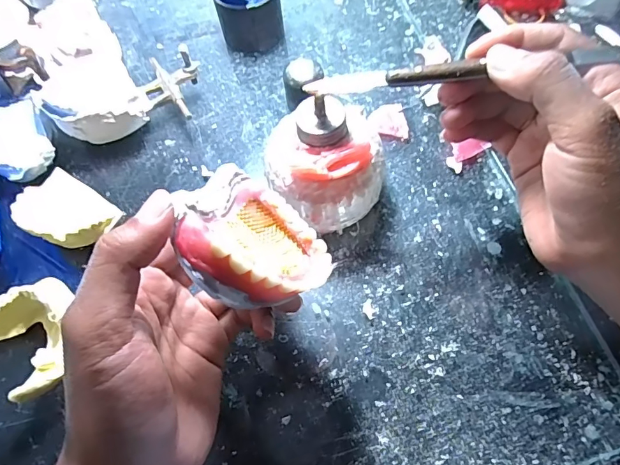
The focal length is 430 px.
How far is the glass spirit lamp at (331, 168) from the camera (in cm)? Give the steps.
Edges: (283, 117), (374, 205)
True size ≈ 7.8 cm
Size in the image = √((374 − 283)² + (205 − 117)²) = 127 px
Distance from the camera = focal length × true size ÷ size in the image = 430 × 7.8 ÷ 127 = 26.4 cm
